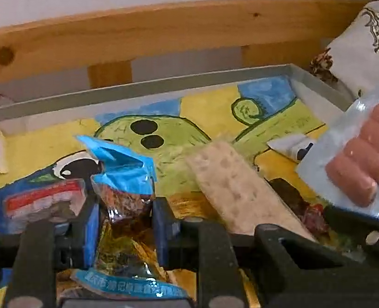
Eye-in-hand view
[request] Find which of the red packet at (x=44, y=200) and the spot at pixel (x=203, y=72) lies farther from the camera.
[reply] the spot at pixel (x=203, y=72)
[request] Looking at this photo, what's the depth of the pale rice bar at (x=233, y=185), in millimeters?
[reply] 221 mm
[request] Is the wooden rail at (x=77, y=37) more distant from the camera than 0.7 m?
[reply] no
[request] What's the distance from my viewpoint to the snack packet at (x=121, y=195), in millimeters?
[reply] 140 mm
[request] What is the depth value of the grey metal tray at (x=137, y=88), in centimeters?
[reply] 33.5 cm
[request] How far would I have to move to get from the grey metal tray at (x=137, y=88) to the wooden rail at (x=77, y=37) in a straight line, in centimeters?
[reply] 8.1 cm
